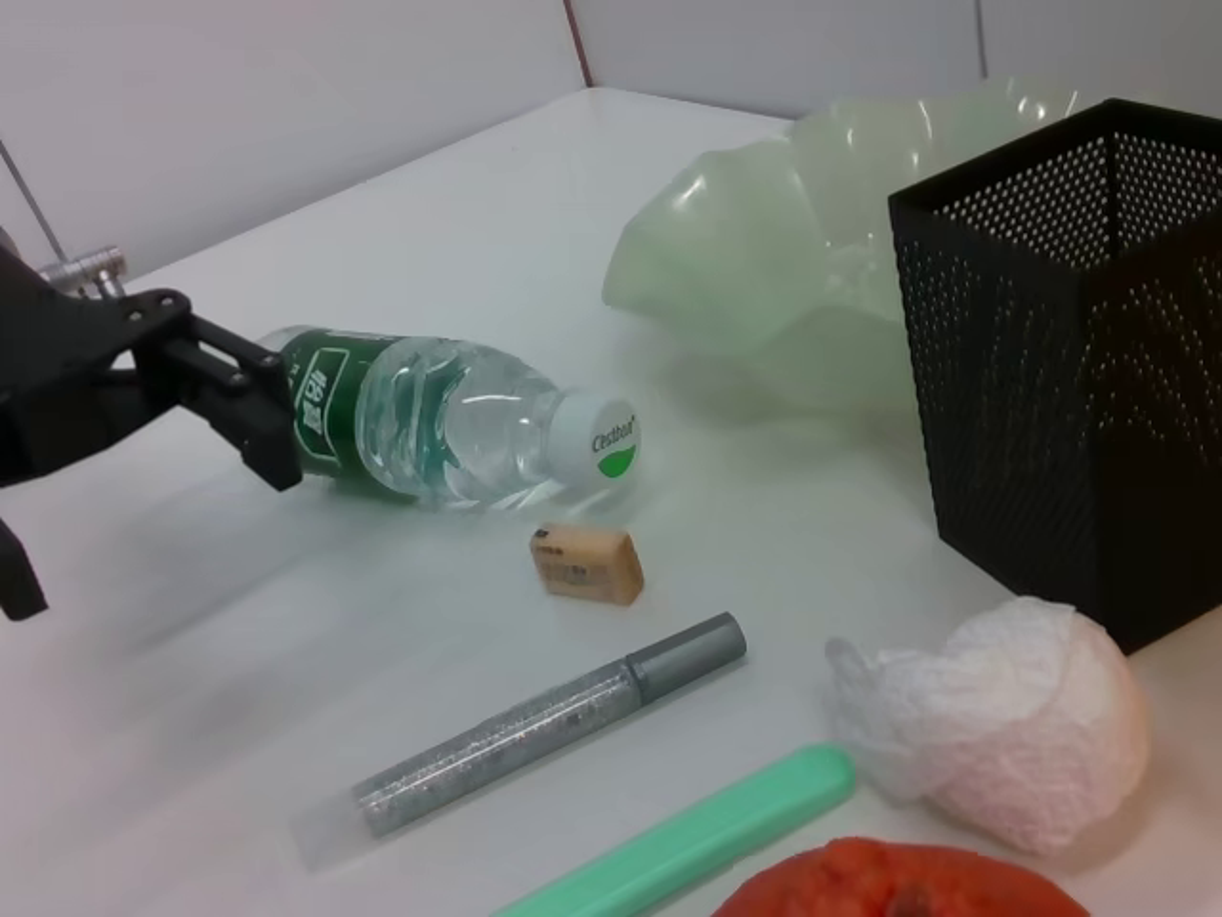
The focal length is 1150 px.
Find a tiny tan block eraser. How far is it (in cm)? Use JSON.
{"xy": [583, 562], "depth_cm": 35.4}
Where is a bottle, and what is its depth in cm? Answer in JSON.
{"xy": [447, 421], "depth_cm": 40.2}
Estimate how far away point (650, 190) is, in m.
0.675
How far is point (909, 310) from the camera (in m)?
0.302
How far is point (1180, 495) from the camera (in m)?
0.273
